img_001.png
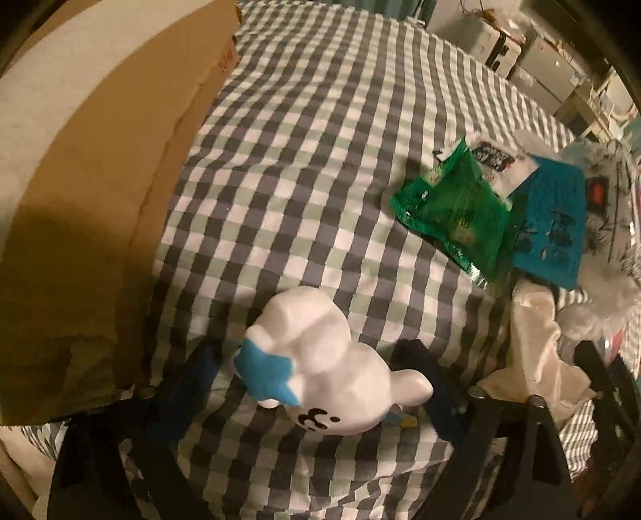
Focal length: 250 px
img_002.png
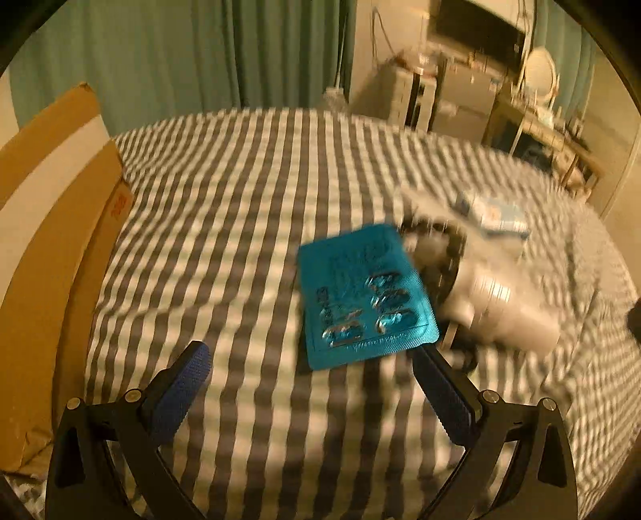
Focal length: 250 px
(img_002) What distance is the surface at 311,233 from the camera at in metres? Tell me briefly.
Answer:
0.151 meters or so.
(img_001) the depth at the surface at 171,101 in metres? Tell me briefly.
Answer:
Depth: 0.086 meters.
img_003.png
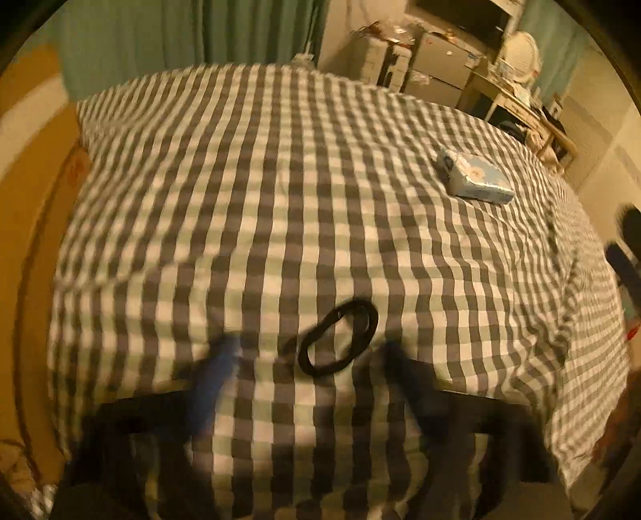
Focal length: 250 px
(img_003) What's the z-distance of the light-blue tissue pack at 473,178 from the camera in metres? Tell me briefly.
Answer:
Somewhere near 0.159 meters.
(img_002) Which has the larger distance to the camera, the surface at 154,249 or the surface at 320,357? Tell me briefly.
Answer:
The surface at 154,249, it's more distant.
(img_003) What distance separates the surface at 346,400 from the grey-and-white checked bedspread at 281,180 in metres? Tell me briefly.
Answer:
roughly 0.128 meters
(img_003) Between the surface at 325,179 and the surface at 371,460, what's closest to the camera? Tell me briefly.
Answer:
I'd say the surface at 371,460.
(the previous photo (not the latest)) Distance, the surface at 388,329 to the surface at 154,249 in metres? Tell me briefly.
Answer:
Looks like 0.152 meters.
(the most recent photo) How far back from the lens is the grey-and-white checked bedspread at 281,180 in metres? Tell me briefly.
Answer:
Looks like 0.147 meters.
